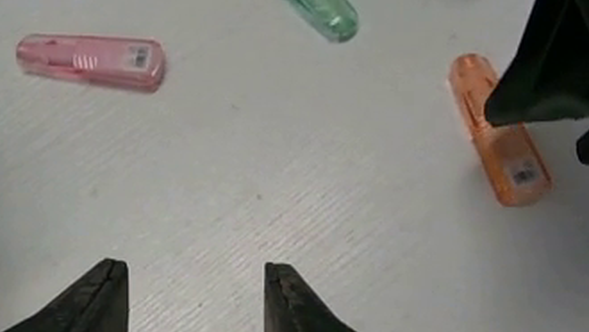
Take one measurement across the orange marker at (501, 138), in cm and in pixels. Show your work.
Real size ≈ 8.6 cm
Endpoints: (464, 55), (530, 202)
Size in pixels = √((530 - 464)² + (202 - 55)²) = 161 px
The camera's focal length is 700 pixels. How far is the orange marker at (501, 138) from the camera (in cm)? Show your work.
Depth = focal length · real size / size in pixels = 700 · 8.6 / 161 = 37.4 cm
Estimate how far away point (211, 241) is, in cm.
36.8
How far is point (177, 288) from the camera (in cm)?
36.2
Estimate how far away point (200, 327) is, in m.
0.355
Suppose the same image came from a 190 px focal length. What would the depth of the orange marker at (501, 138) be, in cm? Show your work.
Depth = focal length · real size / size in pixels = 190 · 8.6 / 161 = 10.1 cm
